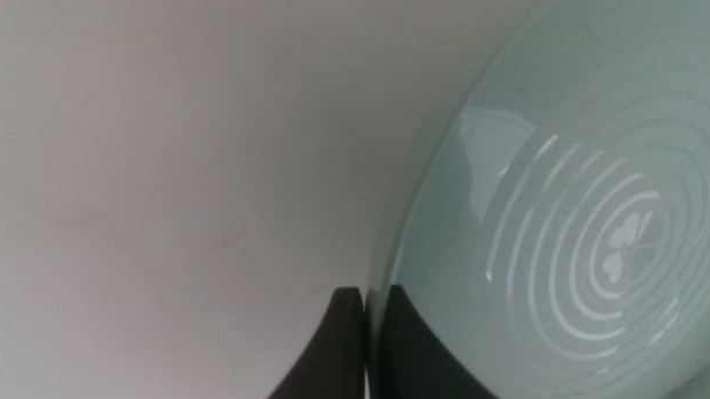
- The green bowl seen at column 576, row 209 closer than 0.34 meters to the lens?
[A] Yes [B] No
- A
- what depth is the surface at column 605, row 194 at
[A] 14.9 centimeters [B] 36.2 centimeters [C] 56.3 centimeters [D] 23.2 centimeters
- A
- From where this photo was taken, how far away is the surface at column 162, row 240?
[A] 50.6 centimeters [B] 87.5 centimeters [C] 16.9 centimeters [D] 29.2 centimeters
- C
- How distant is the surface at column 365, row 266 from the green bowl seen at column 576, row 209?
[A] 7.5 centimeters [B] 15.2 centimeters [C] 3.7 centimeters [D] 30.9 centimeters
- A
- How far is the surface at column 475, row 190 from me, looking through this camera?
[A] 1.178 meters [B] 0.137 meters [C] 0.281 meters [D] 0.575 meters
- B
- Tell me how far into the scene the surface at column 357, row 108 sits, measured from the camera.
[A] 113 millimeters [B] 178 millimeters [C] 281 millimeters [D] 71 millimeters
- B
